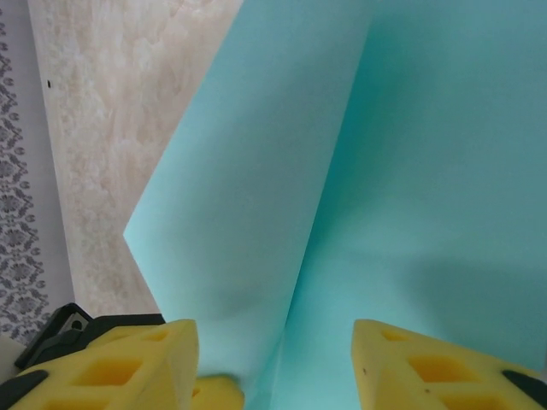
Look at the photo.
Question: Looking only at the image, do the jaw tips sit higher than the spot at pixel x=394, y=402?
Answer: Yes

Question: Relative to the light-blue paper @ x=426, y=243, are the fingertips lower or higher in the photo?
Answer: Lower

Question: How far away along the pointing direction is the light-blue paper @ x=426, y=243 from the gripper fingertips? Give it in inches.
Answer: 0.7 inches

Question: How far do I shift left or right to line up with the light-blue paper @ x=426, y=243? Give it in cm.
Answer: Right: 4.5 centimeters

